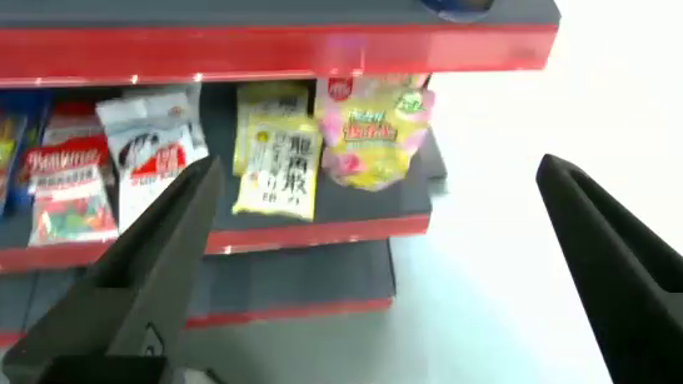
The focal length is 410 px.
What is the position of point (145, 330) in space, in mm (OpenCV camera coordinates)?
(-36, 26, 78)

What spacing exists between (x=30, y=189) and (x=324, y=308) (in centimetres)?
66.9

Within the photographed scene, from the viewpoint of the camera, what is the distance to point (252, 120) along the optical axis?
733 millimetres

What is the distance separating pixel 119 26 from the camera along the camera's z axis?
0.934 feet

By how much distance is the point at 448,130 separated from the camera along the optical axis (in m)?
1.38

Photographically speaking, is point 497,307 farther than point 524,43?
Yes

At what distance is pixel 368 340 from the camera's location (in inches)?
42.44

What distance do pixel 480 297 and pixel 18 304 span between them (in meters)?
1.16

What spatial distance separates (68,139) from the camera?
26.98 inches

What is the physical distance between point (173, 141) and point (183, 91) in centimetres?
8.8

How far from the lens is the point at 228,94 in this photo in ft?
2.56

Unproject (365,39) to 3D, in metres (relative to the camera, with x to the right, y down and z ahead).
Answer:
(0.019, -0.116, 0.312)

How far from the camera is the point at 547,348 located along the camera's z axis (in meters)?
1.08

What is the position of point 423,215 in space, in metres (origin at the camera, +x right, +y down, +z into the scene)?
(0.146, 0.042, 0.728)

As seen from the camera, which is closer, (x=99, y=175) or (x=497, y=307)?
(x=99, y=175)

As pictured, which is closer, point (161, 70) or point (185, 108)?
point (161, 70)

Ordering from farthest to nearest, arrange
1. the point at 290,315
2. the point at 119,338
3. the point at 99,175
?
1. the point at 290,315
2. the point at 99,175
3. the point at 119,338

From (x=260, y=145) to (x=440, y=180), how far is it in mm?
706

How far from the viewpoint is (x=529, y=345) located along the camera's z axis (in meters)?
1.09

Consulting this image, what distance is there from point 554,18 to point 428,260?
2.922 ft

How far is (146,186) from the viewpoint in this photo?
2.194 feet

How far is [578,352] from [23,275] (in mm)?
1419

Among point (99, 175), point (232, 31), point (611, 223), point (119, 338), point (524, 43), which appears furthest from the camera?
point (99, 175)
